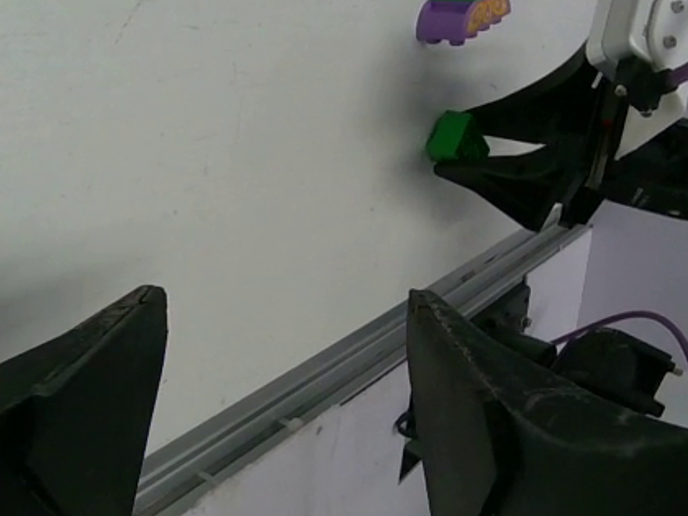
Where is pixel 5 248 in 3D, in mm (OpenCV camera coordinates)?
(-122, -3, 224)

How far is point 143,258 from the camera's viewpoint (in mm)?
274

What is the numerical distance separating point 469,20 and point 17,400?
35.5 cm

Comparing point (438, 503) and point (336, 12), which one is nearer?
point (438, 503)

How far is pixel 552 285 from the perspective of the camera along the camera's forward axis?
72.5 cm

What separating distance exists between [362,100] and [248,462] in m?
0.217

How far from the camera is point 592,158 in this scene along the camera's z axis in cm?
35.7

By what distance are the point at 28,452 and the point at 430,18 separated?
0.361m

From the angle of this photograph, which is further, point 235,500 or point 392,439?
point 392,439

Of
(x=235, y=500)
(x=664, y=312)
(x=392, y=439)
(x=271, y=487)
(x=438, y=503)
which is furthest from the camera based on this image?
(x=664, y=312)

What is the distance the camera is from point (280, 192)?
13.11 inches

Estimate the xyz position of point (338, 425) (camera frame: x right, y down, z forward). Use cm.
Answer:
(-0.4, 11.2, 43.6)

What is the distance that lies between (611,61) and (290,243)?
0.597ft

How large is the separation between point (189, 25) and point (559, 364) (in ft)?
1.273

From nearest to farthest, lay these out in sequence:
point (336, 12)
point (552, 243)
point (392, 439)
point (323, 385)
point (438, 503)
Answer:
point (438, 503), point (336, 12), point (323, 385), point (392, 439), point (552, 243)

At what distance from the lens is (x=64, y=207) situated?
0.779 ft

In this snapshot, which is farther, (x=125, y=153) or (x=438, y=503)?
(x=125, y=153)

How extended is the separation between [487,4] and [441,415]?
338 millimetres

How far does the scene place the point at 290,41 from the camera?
0.309 m

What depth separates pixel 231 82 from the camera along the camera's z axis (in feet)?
0.940

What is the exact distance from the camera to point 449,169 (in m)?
0.427

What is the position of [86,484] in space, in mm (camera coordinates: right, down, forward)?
(-40, 35, 98)

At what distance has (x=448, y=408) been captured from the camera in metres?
0.104
